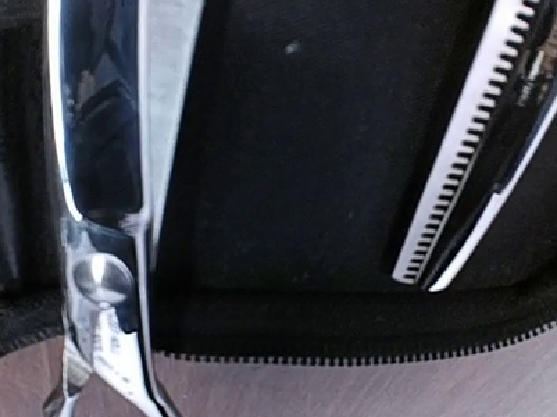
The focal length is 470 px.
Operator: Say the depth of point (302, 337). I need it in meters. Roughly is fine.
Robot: Around 0.09 meters.
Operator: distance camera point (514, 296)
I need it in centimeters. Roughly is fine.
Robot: 10 centimeters or so.
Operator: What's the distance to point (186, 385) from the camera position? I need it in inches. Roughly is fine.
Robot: Looks like 4 inches.
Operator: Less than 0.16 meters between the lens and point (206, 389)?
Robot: yes
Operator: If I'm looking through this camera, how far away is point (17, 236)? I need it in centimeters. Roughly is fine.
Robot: Somewhere near 7 centimeters.
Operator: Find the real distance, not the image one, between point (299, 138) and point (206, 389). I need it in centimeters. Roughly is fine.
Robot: roughly 7 centimeters
